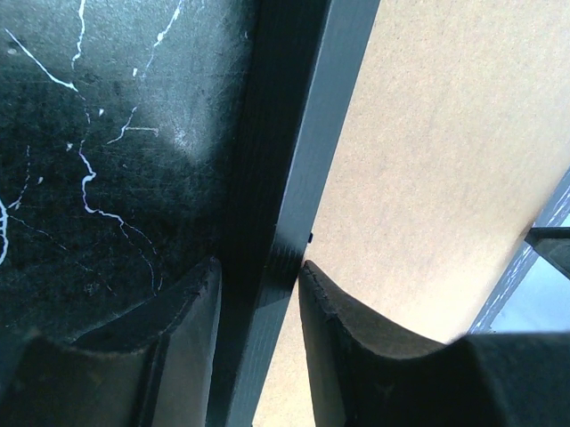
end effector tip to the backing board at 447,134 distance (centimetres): 10.7
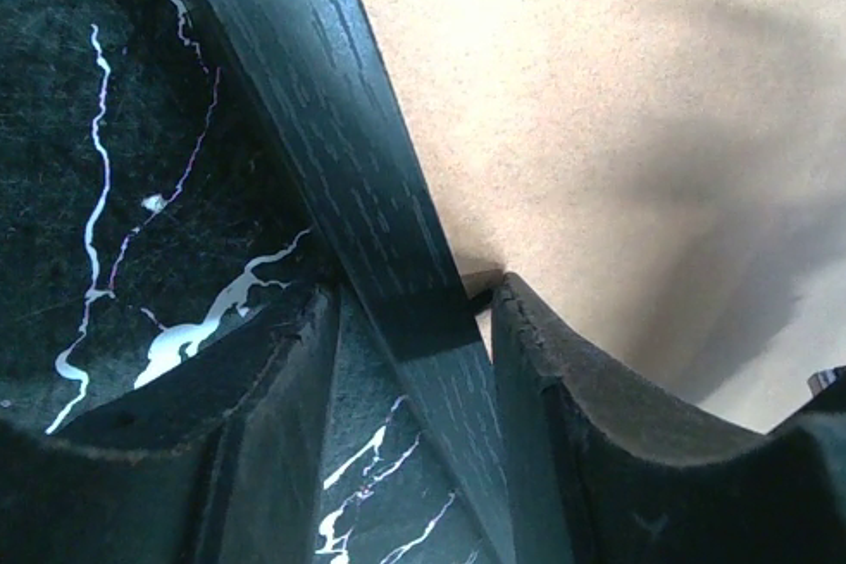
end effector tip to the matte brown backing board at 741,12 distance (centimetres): 8.5
